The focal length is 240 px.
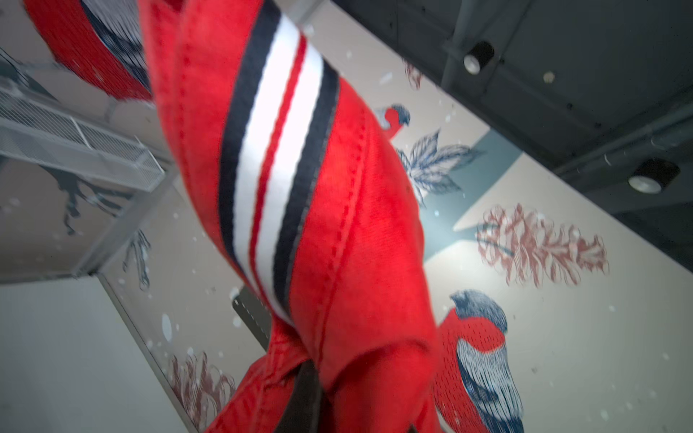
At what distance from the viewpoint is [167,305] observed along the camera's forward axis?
648 millimetres

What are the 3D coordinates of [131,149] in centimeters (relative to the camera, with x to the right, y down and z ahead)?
(-47.3, -13.2, 53.7)

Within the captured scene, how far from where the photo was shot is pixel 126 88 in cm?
49.6

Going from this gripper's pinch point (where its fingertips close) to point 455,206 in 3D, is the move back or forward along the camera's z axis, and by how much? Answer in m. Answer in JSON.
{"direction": "forward", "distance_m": 0.451}

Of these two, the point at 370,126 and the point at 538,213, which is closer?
the point at 370,126

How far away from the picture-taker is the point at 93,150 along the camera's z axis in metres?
0.47

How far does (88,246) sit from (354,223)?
91.2cm

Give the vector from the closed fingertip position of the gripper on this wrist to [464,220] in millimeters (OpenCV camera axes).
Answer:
(264, -35, 443)

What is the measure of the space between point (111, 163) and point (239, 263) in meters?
0.63

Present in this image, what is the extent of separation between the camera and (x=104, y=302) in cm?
61.4

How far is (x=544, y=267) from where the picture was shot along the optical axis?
0.49 metres

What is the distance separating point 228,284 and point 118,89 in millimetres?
457

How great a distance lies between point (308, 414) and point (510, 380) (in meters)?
0.60

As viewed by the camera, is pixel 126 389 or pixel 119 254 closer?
pixel 126 389

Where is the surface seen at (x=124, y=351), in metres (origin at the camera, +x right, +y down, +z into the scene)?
(-0.518, 0.304, 0.570)

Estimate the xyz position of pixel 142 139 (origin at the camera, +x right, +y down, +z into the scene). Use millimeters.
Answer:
(-480, -164, 574)

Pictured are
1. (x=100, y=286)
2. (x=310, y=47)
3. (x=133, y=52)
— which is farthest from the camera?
(x=100, y=286)

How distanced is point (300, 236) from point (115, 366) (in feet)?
2.46

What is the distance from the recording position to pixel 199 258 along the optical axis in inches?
25.62

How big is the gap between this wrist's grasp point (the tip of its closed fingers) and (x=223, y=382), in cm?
67.5

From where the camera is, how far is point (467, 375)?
500mm

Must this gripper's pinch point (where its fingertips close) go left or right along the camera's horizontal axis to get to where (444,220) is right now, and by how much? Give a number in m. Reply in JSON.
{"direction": "right", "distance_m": 0.223}

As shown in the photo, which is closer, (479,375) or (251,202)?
(251,202)

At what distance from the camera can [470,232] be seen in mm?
532

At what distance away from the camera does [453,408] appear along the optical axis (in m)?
0.50

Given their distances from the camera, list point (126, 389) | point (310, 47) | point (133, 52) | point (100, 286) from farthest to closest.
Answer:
1. point (100, 286)
2. point (126, 389)
3. point (133, 52)
4. point (310, 47)
